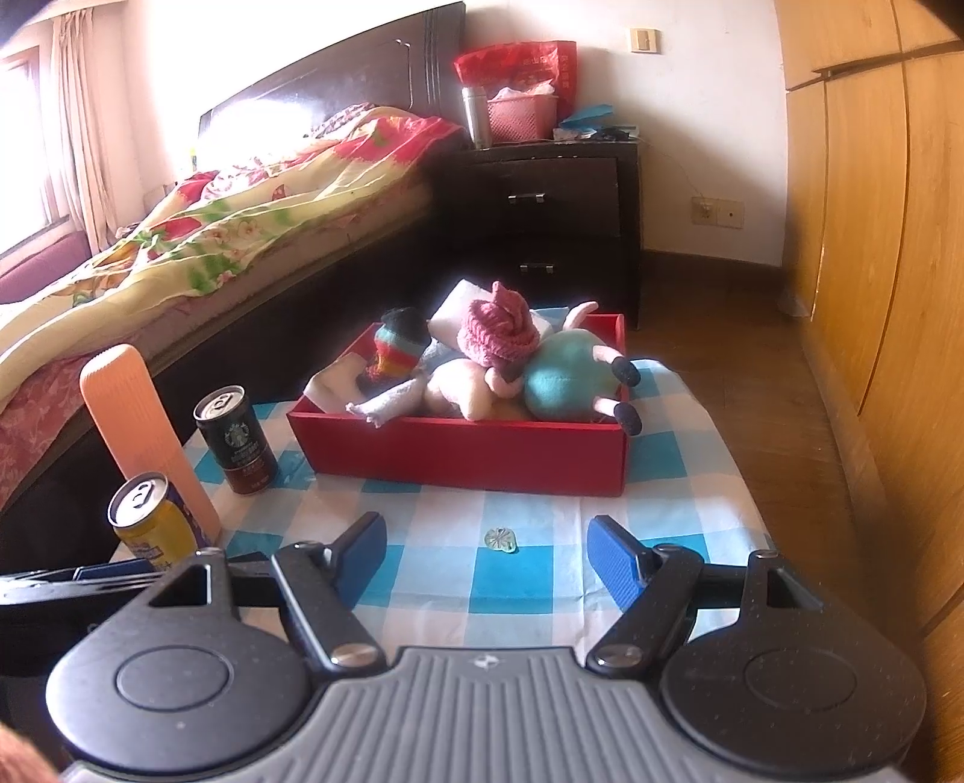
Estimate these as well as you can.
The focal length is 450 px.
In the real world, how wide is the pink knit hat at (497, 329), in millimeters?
It measures about 54 mm.
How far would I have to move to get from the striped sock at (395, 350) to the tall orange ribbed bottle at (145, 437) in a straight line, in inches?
I get 8.2 in.
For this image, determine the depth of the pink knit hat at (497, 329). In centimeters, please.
Roughly 29.6 cm.
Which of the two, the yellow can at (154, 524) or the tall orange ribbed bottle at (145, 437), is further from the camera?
The farther one is the tall orange ribbed bottle.
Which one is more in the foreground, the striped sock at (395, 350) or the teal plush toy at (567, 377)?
It looks like the teal plush toy is nearer.
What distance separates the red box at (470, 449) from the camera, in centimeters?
Estimated at 32.1 cm.
